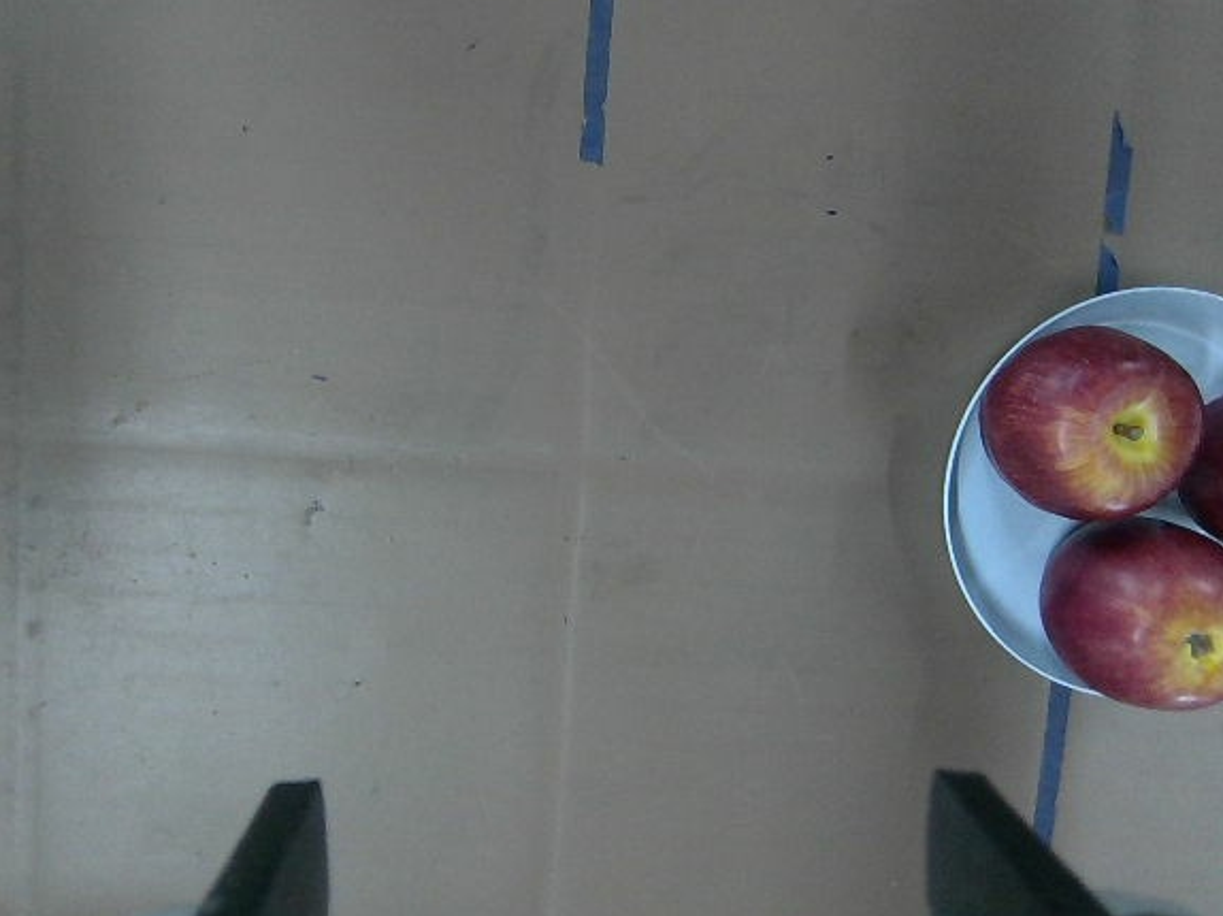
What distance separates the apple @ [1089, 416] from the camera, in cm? 38.2 cm.
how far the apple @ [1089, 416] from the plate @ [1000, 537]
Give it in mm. 89 mm.
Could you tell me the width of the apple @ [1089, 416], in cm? 7.8 cm.
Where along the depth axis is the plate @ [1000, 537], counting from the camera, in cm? 45.2 cm.
